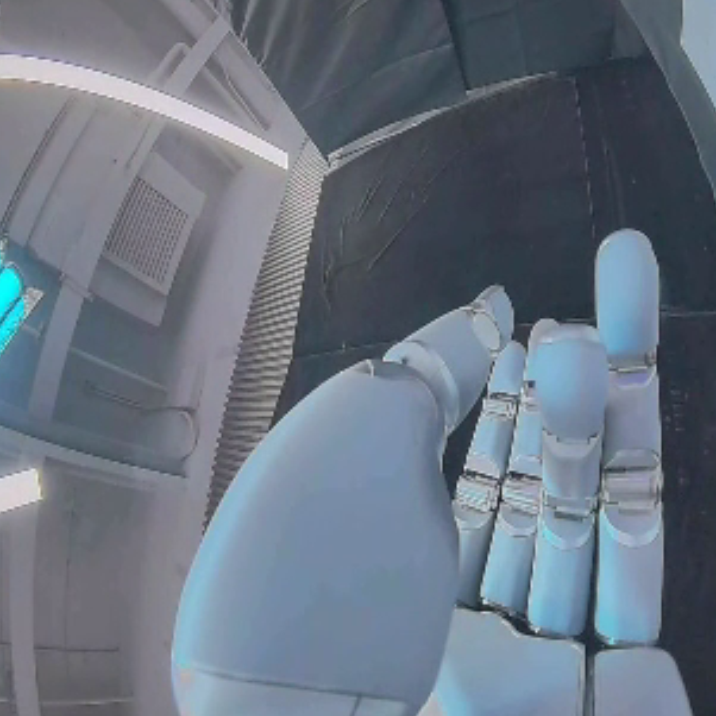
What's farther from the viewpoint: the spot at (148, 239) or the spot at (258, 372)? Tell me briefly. The spot at (148, 239).
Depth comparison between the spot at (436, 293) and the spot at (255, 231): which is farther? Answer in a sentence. That's the spot at (255, 231).
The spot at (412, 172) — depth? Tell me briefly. Looks like 115 centimetres.
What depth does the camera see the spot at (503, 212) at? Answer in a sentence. I'd estimate 86 centimetres.
